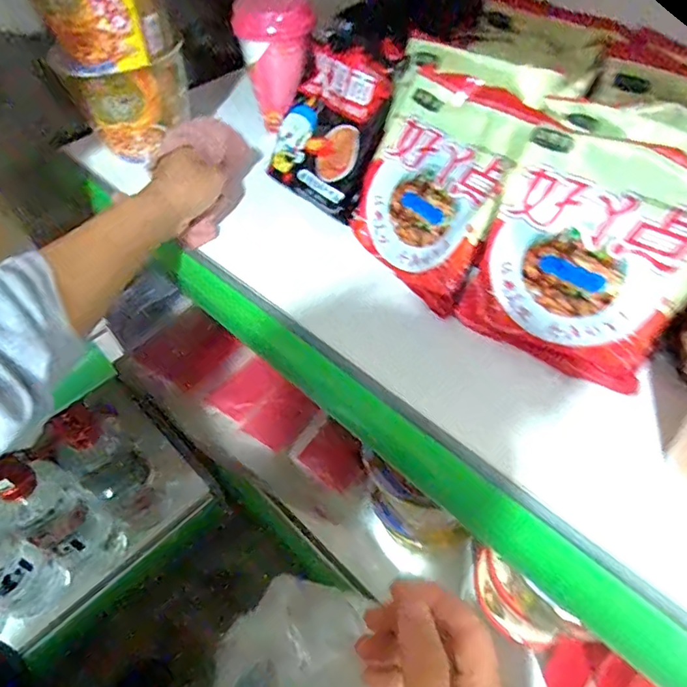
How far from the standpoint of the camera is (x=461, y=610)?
0.272m

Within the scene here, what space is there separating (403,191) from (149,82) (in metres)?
0.297

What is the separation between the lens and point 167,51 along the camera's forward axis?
1.693ft

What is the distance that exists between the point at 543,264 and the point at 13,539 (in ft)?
1.837

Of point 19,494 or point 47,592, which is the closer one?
point 19,494

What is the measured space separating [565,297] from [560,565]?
186mm

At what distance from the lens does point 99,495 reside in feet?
2.031

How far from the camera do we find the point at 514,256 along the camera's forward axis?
35.7 cm

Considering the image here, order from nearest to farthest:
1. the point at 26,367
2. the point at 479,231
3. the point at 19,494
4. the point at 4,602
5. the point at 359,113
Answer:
the point at 26,367 < the point at 479,231 < the point at 359,113 < the point at 19,494 < the point at 4,602

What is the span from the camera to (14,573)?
21.87 inches

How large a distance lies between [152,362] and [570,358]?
1.324 feet

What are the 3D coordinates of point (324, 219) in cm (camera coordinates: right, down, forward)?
(-2.6, -17.4, 73.2)

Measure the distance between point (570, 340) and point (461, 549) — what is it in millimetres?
385

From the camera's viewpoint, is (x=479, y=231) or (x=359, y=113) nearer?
(x=479, y=231)

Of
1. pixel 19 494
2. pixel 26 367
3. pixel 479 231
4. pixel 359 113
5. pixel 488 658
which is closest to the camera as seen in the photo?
pixel 488 658

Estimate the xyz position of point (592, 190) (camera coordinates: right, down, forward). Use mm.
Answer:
(155, -95, 324)

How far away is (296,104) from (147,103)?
158 mm

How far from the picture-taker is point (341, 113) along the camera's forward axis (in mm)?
477

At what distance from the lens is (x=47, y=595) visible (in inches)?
24.41

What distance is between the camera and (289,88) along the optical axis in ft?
1.816

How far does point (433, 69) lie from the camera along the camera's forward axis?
1.373 ft

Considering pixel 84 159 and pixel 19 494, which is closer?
pixel 19 494

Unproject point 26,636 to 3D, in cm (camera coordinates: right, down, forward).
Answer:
(-37.3, 34.5, 61.3)
